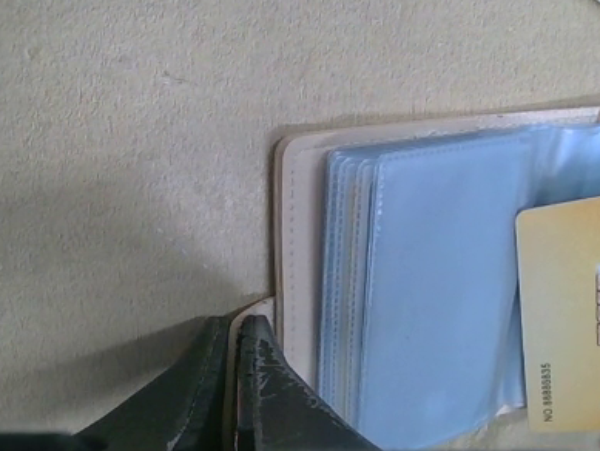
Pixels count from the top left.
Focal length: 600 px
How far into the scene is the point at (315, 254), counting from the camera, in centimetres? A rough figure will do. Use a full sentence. The distance from the camera to the point at (315, 254) is 15 cm.
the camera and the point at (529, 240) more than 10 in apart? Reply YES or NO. NO
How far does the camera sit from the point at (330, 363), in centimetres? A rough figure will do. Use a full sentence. The camera sees the point at (330, 363) at a depth of 16 cm.
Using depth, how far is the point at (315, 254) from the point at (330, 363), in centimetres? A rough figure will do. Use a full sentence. From the point at (315, 254) to the point at (330, 363) it is 3 cm.
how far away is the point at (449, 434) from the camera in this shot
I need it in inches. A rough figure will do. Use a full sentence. The z-distance from the camera to the point at (449, 434) is 7 in.
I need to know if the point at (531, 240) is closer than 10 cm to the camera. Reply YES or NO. NO
